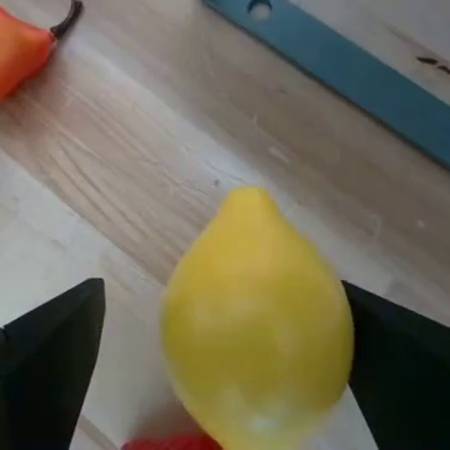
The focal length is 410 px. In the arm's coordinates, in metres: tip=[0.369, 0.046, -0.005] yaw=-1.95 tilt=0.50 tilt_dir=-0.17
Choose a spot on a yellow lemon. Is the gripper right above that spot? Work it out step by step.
Yellow lemon: at (256, 319)
Where the gripper would land: (217, 294)
Error right in the image ≈ 0.008 m
Error up in the image ≈ -0.003 m
Image right, in the arm's axes = (cos(yaw), sin(yaw)) = (cos(-1.95), sin(-1.95)) = (-0.370, -0.929)
Image up, in the arm's axes = (-sin(yaw), cos(yaw)) = (0.929, -0.370)
Move = error right * image right + error up * image up = 0.008 * (-0.370, -0.929) + (-0.003) * (0.929, -0.370) = (-0.006, -0.006) m
Target = tip + move = (0.369, 0.046) + (-0.006, -0.006) = (0.363, 0.040) m
Length of the move = sqrt((-0.006)^2 + (-0.006)^2) = 0.008 m
Lined up (within 0.02 m)? 0.008 < 0.02, so yes
